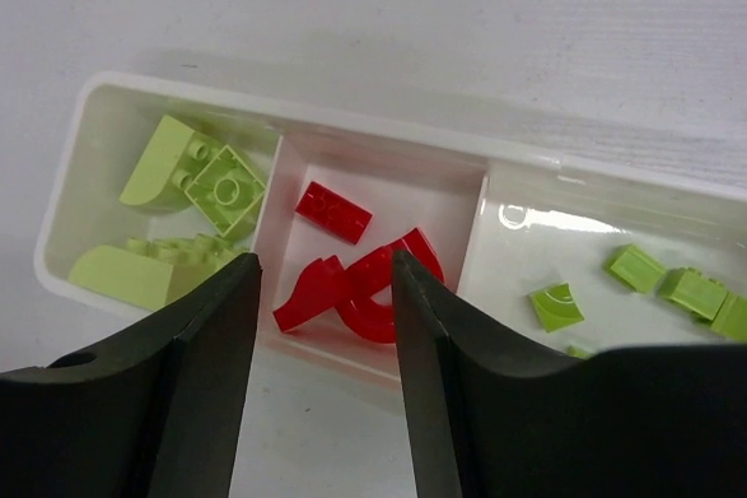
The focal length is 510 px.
Locate the red lego at pixel x=323, y=206 first; is the lime green brick at pixel x=556, y=308 on its left or right side in the image?
right

Which horizontal direction in the frame leads the white tray at pixel x=516, y=218 to the red lego at pixel x=323, y=206?
left

Does the lime green brick at pixel x=556, y=308 need to move down or up in the image so that it reaches the white tray at pixel x=516, y=218?
up

In the image, is the lime green brick at pixel x=556, y=308 up or down from the red lego at pixel x=323, y=206?
down

